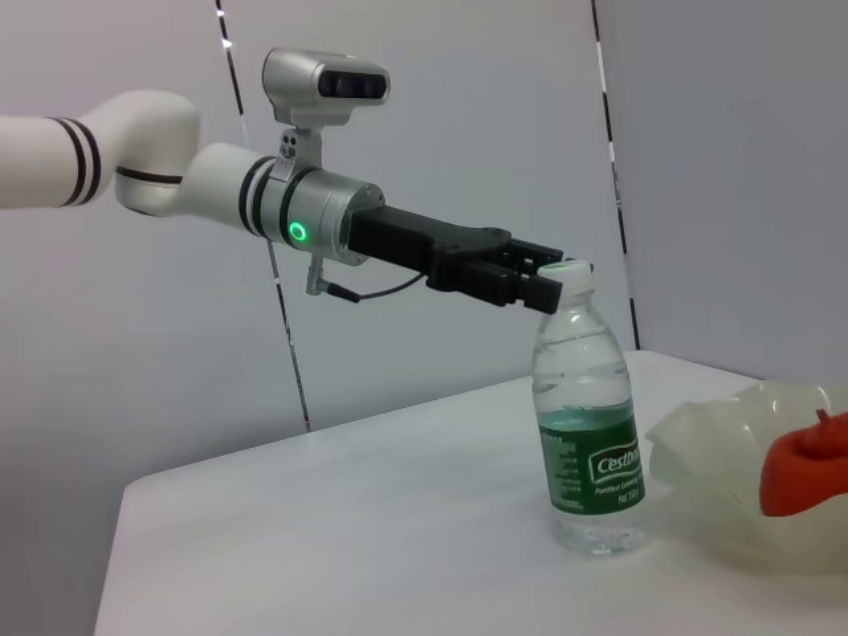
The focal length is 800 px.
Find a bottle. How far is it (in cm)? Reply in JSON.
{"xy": [581, 378], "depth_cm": 48.5}
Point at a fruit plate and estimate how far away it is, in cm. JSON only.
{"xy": [710, 444], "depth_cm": 55.4}
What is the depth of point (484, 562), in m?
0.522
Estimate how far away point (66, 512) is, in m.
0.857
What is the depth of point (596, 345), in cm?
48.8
